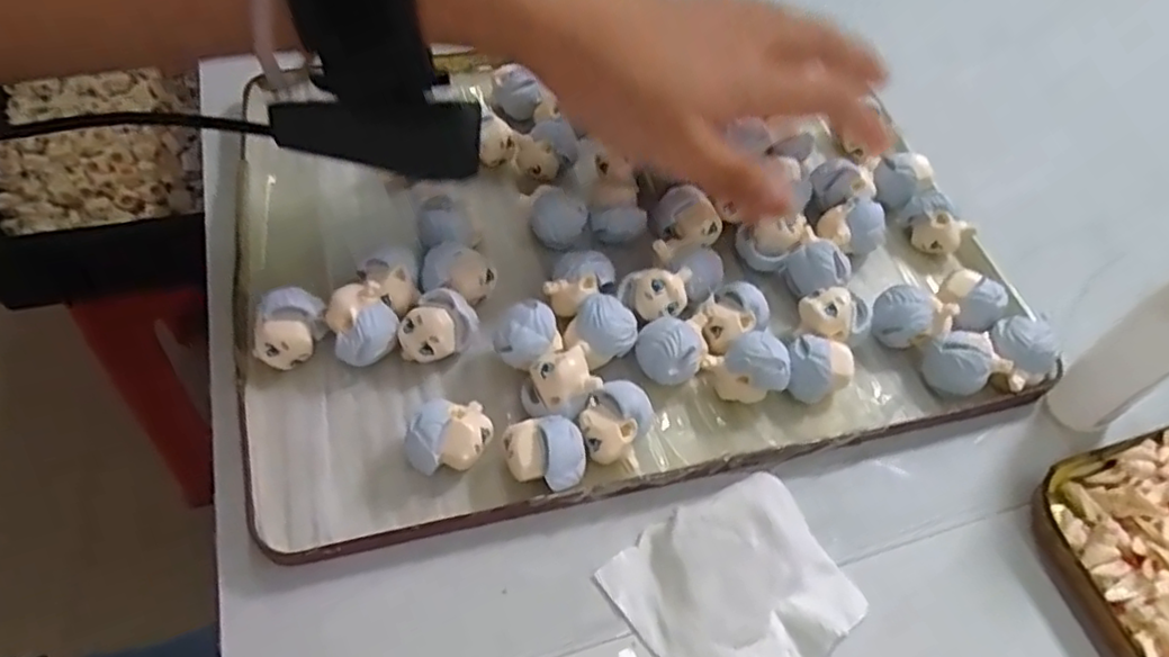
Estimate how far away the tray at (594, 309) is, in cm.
29.1
